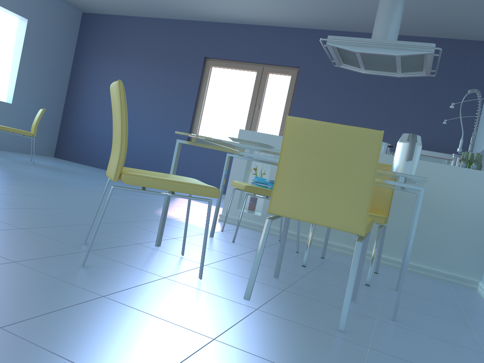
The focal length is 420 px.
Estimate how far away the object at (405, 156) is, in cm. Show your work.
Edge pixels: (412, 133), (403, 173)
Real span ≈ 20.2 cm
Span in pixels = √((412 − 403)² + (173 − 133)²) = 41 px
Depth = focal length × real span / span in pixels = 420 × 20.2 / 41 = 206.9 cm
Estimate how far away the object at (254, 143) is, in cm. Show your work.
Edge pixels: (231, 139), (274, 147)
Real span ≈ 21.9 cm
Span in pixels = √((274 − 231)² + (147 − 139)²) = 44 px
Depth = focal length × real span / span in pixels = 420 × 21.9 / 44 = 209.0 cm
